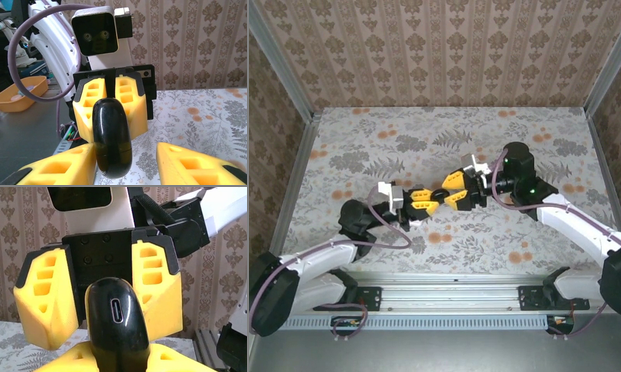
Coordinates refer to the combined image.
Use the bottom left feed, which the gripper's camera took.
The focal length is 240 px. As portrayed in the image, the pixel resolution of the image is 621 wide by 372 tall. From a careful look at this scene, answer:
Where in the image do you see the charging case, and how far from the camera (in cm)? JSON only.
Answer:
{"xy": [117, 338], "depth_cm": 7.5}

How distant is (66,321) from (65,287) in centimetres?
2.0

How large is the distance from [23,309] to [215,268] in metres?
0.673

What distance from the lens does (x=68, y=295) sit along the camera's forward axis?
0.146 meters

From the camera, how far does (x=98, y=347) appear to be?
7.7 centimetres

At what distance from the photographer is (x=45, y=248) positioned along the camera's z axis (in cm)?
16.9

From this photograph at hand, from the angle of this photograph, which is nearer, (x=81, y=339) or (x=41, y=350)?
(x=41, y=350)

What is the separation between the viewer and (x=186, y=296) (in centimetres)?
74.2

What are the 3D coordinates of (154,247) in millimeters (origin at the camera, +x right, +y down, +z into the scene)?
(19, -19, 146)

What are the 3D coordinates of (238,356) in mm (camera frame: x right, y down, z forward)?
(190, 128, 400)

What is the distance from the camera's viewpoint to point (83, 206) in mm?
160

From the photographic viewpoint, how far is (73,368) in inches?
2.85

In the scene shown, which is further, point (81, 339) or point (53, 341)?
point (81, 339)

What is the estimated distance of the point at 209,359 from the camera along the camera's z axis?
0.607 meters

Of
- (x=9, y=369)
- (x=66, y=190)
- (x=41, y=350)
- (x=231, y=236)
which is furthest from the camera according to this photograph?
(x=231, y=236)

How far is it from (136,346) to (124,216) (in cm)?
12.1

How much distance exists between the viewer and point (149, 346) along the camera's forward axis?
0.083 metres

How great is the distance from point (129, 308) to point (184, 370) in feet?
0.082
